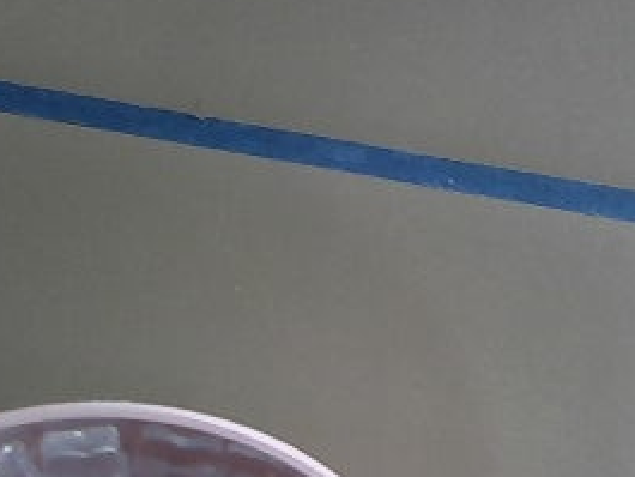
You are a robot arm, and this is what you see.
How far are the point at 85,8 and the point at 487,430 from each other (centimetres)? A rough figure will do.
19 cm
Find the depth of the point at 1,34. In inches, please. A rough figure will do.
14 in
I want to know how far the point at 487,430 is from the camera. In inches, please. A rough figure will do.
14 in
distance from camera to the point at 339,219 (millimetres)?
361 mm
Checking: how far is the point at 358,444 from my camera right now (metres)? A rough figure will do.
0.36 m
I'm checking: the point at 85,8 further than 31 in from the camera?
no
